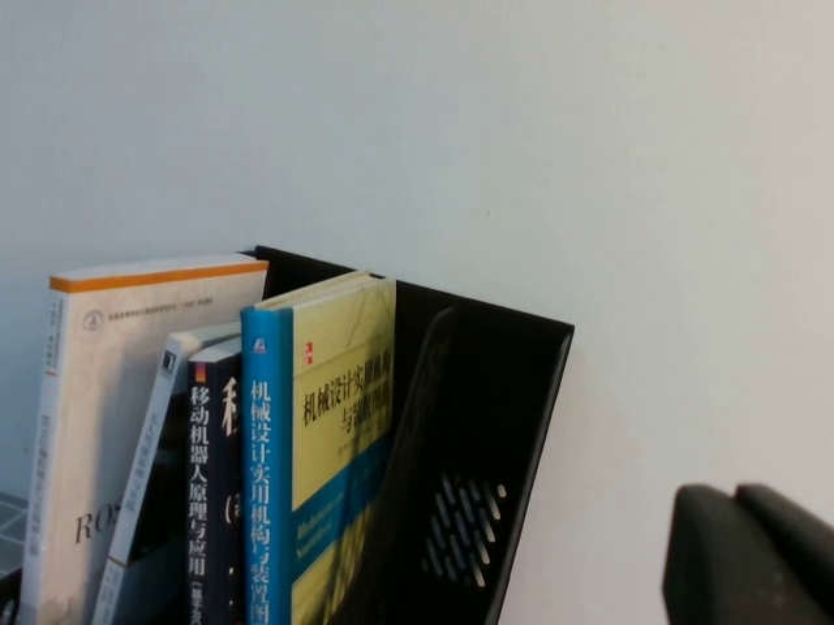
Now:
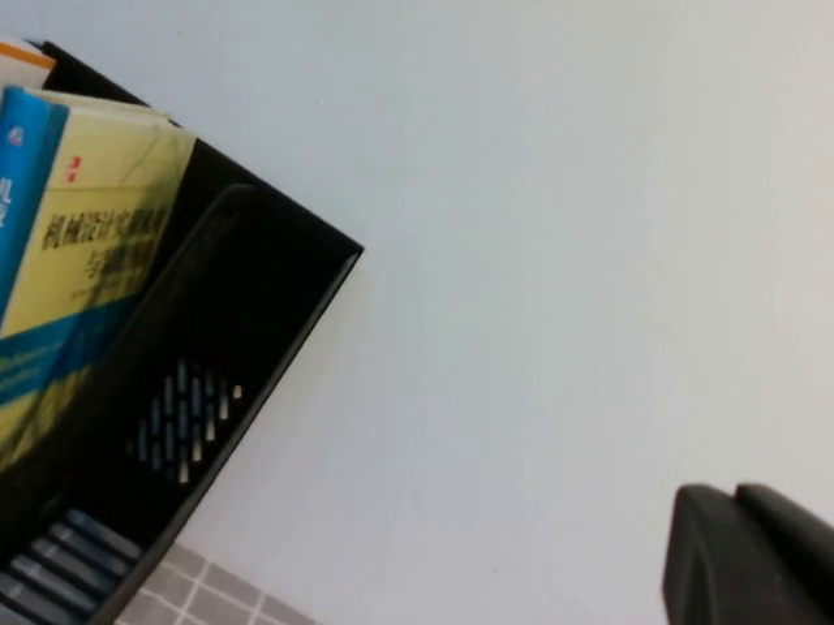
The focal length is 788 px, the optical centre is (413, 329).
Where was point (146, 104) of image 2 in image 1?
[349, 269]
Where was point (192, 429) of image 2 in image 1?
[472, 535]
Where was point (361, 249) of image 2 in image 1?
[572, 328]
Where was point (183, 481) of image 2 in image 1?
[480, 585]
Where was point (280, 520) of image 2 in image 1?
[582, 602]
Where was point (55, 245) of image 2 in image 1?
[313, 418]
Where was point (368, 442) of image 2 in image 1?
[641, 505]
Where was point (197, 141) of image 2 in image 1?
[397, 283]
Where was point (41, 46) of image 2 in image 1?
[253, 252]
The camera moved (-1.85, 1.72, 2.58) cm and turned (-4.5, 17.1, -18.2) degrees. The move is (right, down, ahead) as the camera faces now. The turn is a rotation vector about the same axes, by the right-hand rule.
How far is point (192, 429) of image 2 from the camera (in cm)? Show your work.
Match in image 1: (472, 535)
Lens distortion: small
With the camera's turn undone = (472, 535) rotated by (4.5, -17.1, 18.2) degrees = (179, 447)
Disparity in y = 447 − 429 = 18 px
Pixels from centre = 447 − 329 = 118 px
Depth = (focal length × move down − pixels from centre × move ahead) / disparity = (788 × 1.72 − 118 × 2.58) / 18 = (1355.36 − 304.44) / 18 = 1050.92 / 18 = 58.4 cm
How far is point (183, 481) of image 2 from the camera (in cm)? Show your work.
Match in image 1: (480, 585)
Lens distortion: small
With the camera's turn undone = (480, 585) rotated by (4.5, -17.1, 18.2) degrees = (171, 497)
Disparity in y = 497 − 481 = 16 px
Pixels from centre = 497 − 329 = 168 px
Depth = (focal length × move down − pixels from centre × move ahead) / disparity = (788 × 1.72 − 168 × 2.58) / 16 = (1355.36 − 433.44) / 16 = 921.92 / 16 = 57.6 cm
